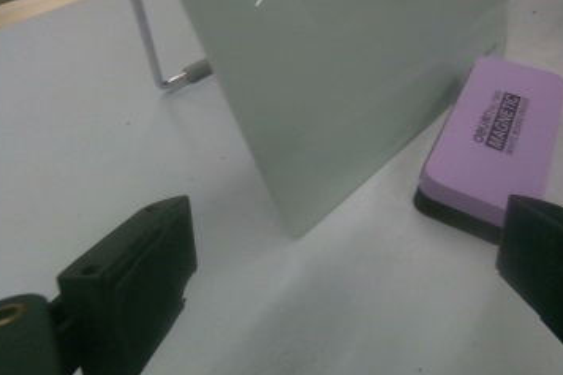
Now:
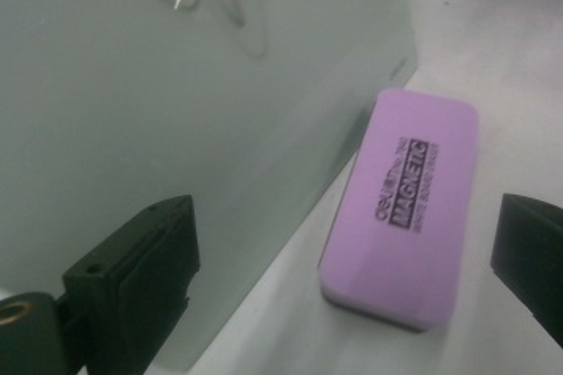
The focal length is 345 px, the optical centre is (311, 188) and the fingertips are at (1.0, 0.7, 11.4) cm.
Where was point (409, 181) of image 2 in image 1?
[503, 119]
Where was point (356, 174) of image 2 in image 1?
[457, 110]
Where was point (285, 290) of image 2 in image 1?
[382, 196]
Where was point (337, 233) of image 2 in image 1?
[441, 146]
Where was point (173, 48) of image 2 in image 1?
out of view
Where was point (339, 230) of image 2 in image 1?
[442, 144]
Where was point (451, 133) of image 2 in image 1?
[541, 93]
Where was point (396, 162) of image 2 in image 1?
[491, 106]
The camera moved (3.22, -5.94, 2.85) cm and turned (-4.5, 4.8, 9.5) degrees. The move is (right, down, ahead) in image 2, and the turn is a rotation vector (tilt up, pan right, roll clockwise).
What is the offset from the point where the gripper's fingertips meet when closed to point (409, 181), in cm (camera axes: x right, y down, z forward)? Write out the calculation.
Match in image 1: (503, 119)
Lens distortion: small
With the camera's turn undone = (503, 119) rotated by (4.5, -4.8, -9.5) degrees = (455, 66)
Disparity in y = 66 - 181 = -115 px
Pixels from centre = 66 - 188 = -122 px
Depth = (focal length * move down - pixels from centre * move ahead) / disparity = (345 * (-5.94) - (-122) * 2.85) / (-115) = (-2049.3 - (-347.7)) / (-115) = -1701.6 / (-115) = 14.8 cm
Right of the camera = (x - centre x) * depth / focal length = (409 - 311) * 14.8 / 345 = 4.2 cm
Down from the camera = (y - centre y) * depth / focal length = (181 - 188) * 14.8 / 345 = -0.3 cm
Offset = (right, down, depth) - fingertips = (4.2, -0.3, 14.8) - (1.0, 0.7, 11.4) = (3.2, -1.0, 3.4) cm
Would closing now pinch that exact spot? no
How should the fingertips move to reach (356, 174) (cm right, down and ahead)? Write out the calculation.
Match in image 1: (457, 110)
Lens distortion: small
With the camera's turn undone = (457, 110) rotated by (4.5, -4.8, -9.5) degrees = (410, 63)
Disparity in y = 63 - 174 = -111 px
Pixels from centre = 63 - 188 = -125 px
Depth = (focal length * move down - pixels from centre * move ahead) / disparity = (345 * (-5.94) - (-125) * 2.85) / (-111) = (-2049.3 - (-356.25)) / (-111) = -1693.05 / (-111) = 15.3 cm
Right of the camera = (x - centre x) * depth / focal length = (356 - 311) * 15.3 / 345 = 2.0 cm
Down from the camera = (y - centre y) * depth / focal length = (174 - 188) * 15.3 / 345 = -0.6 cm
Offset = (right, down, depth) - fingertips = (2.0, -0.6, 15.3) - (1.0, 0.7, 11.4) = (1.0, -1.3, 3.9) cm
Would closing now pinch that exact spot? no
